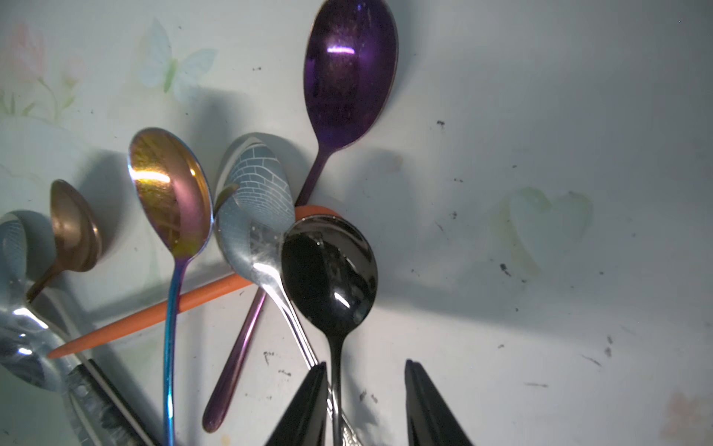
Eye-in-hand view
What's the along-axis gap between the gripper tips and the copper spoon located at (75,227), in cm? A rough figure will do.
The copper spoon located at (75,227) is 5cm ahead.
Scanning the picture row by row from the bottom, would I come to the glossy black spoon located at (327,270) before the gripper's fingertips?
No.
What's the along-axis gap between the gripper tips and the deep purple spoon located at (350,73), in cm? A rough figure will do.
The deep purple spoon located at (350,73) is 6cm ahead.
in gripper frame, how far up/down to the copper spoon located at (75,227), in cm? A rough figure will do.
For the arm to point straight at the copper spoon located at (75,227), its up/down shift in the gripper's own frame is 3cm up.
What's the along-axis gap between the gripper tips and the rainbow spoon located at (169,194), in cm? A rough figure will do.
The rainbow spoon located at (169,194) is 4cm ahead.
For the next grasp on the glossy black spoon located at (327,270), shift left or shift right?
Left!
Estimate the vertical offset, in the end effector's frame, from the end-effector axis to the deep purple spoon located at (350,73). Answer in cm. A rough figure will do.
In gripper coordinates, the vertical correction needed to align with the deep purple spoon located at (350,73) is 9cm up.
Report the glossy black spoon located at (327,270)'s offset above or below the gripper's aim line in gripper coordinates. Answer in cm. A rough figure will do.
The TCP, moving up or down in the gripper frame to center on the glossy black spoon located at (327,270), needs to go 3cm up.
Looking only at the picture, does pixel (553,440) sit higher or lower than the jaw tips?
In the picture, pixel (553,440) appears lower than the jaw tips.
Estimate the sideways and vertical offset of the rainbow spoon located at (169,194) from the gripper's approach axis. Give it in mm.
The alignment correction needed for the rainbow spoon located at (169,194) in the gripper's frame is 84mm left and 50mm up.
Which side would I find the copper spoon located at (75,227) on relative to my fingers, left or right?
Left, I think.
